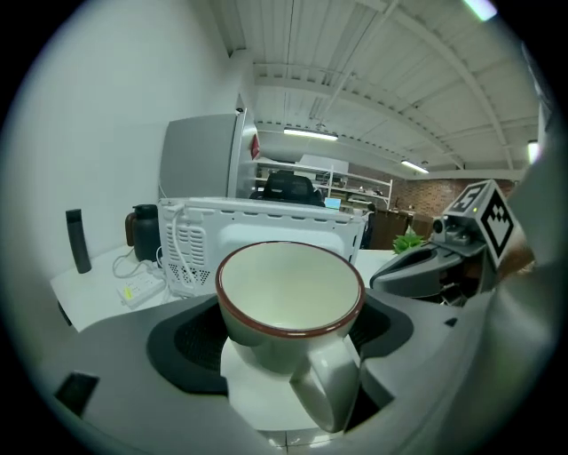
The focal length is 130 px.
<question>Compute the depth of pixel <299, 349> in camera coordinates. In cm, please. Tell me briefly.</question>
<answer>Pixel <299, 349> lies at roughly 5.4 cm from the camera.</answer>
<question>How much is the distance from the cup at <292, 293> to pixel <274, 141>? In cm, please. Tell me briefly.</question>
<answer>The estimated distance from pixel <274, 141> to the cup at <292, 293> is 420.1 cm.</answer>
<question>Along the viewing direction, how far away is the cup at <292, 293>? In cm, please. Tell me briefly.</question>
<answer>Seen from the camera, the cup at <292, 293> lies at a depth of 6.7 cm.</answer>
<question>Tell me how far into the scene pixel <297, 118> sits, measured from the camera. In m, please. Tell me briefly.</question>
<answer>Pixel <297, 118> lies at roughly 2.579 m from the camera.</answer>
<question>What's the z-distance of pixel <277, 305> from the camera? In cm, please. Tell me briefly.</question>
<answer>From the lens, pixel <277, 305> is about 6.3 cm away.</answer>
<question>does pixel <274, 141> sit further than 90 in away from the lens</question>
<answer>Yes.</answer>
